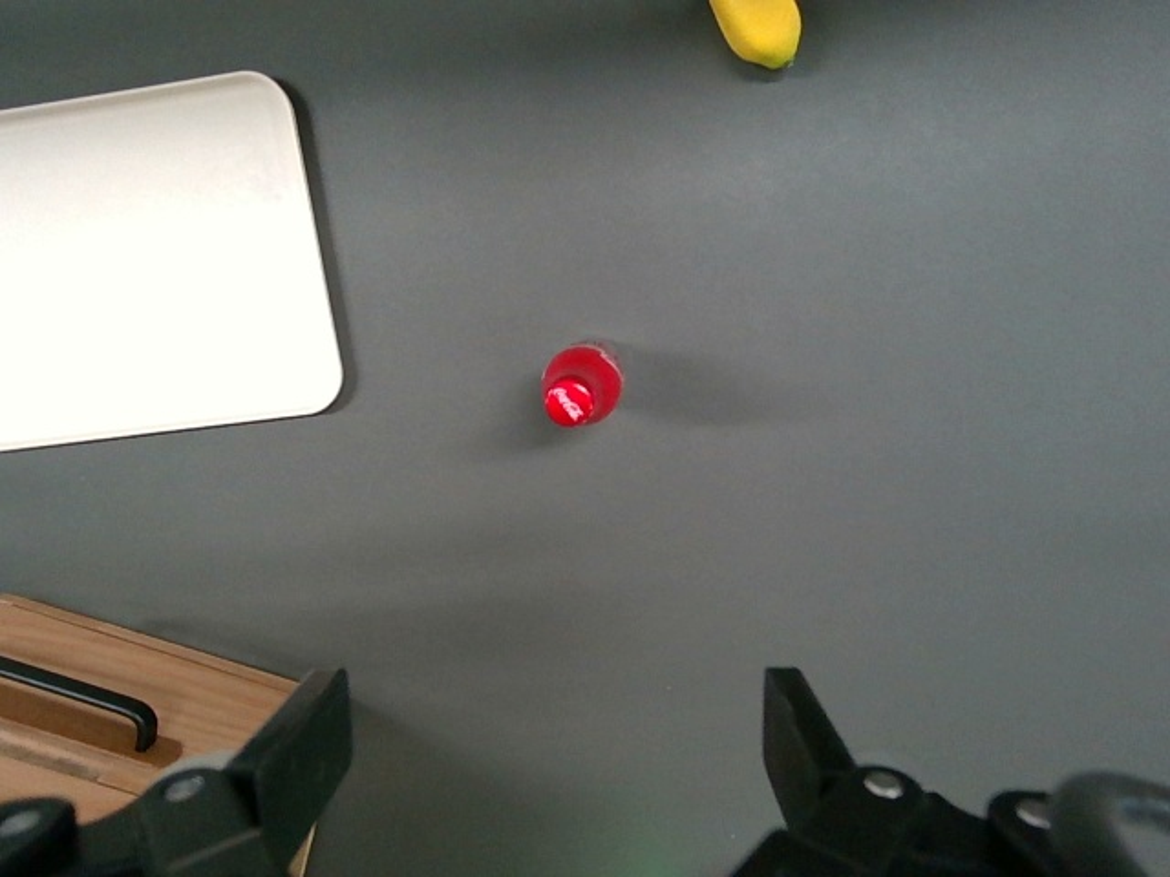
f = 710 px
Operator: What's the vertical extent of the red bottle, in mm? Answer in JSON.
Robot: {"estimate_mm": 176}
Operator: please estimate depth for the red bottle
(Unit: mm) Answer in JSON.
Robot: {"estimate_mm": 400}
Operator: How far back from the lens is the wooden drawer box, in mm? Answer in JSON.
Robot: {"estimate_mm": 594}
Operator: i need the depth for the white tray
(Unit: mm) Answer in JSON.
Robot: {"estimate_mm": 572}
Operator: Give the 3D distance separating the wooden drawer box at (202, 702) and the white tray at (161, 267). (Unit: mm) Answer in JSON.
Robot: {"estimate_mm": 366}
